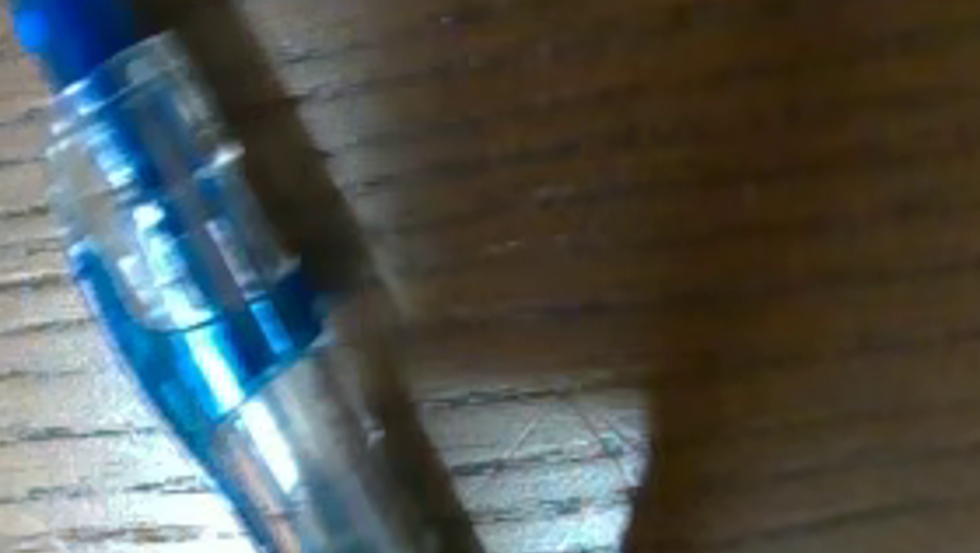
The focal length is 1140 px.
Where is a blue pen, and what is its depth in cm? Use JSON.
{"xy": [208, 306], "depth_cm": 8.0}
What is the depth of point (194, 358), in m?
0.08
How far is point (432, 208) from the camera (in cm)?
8.2
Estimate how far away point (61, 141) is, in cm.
8.3
